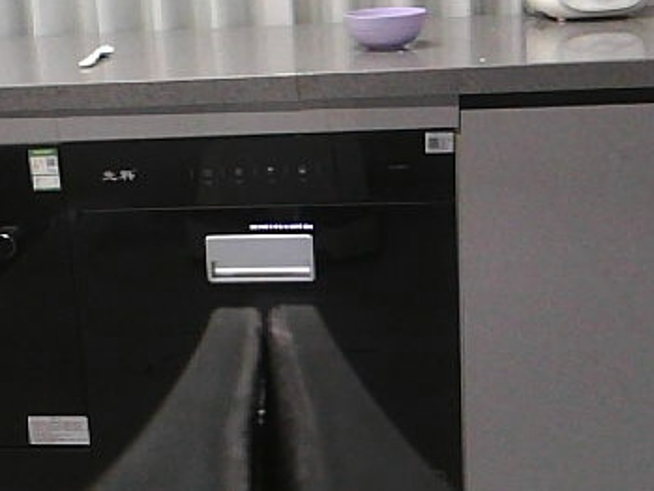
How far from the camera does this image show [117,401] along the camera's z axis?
4.936 ft

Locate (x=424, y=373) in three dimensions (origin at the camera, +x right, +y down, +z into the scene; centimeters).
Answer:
(14.7, 19.3, 146.1)

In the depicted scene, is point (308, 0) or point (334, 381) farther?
point (308, 0)

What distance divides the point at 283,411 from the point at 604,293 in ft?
4.473

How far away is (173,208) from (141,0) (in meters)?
0.739

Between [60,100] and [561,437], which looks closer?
[60,100]

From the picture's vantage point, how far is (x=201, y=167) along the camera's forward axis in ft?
4.459

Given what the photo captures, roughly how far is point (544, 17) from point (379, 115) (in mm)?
595

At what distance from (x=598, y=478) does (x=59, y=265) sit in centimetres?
88.7

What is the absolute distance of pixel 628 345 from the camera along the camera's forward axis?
4.675 ft

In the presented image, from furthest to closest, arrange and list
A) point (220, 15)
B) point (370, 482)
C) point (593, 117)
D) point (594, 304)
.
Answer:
point (220, 15)
point (594, 304)
point (593, 117)
point (370, 482)

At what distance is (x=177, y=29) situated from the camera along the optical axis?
191.1 cm

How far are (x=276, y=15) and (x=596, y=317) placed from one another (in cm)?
90.4

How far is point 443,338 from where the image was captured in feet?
4.718

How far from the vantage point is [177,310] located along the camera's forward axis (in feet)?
4.734

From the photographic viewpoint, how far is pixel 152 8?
191.2cm

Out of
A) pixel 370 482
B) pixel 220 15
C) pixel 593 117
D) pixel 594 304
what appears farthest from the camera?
pixel 220 15

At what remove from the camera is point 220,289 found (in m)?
1.428

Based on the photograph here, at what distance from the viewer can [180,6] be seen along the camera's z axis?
1920 millimetres

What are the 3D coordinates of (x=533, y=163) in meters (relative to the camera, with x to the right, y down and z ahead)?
(0.290, -0.116, 1.330)

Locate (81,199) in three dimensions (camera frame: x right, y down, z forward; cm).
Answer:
(-36.9, -6.8, 138.6)

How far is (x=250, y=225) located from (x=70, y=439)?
1.565ft

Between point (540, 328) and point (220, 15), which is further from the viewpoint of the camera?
point (220, 15)
